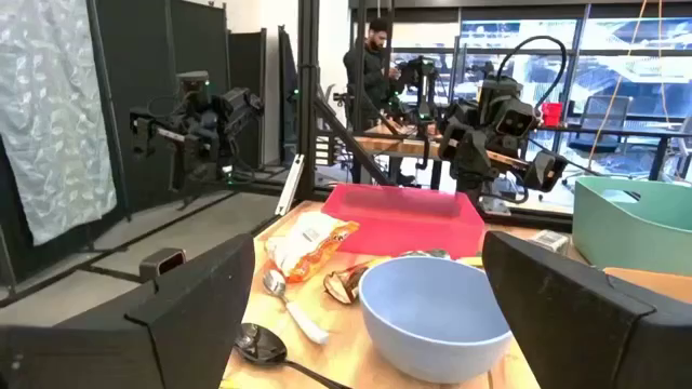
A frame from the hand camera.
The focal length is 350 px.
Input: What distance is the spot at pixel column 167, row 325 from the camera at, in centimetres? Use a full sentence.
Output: The camera sees the spot at pixel column 167, row 325 at a depth of 6.3 centimetres.
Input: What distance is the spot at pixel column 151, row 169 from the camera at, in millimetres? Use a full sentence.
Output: The distance between the lens and the spot at pixel column 151, row 169 is 2877 millimetres.
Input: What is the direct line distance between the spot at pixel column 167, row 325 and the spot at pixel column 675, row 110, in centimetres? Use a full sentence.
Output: The distance of the spot at pixel column 167, row 325 from the spot at pixel column 675, row 110 is about 503.4 centimetres.
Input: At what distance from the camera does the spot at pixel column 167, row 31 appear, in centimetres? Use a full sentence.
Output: The estimated depth of the spot at pixel column 167, row 31 from the camera is 268.7 centimetres.
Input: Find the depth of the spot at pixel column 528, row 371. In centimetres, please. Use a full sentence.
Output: The distance from the camera to the spot at pixel column 528, row 371 is 33.9 centimetres.
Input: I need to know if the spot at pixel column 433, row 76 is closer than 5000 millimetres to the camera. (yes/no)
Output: Yes.
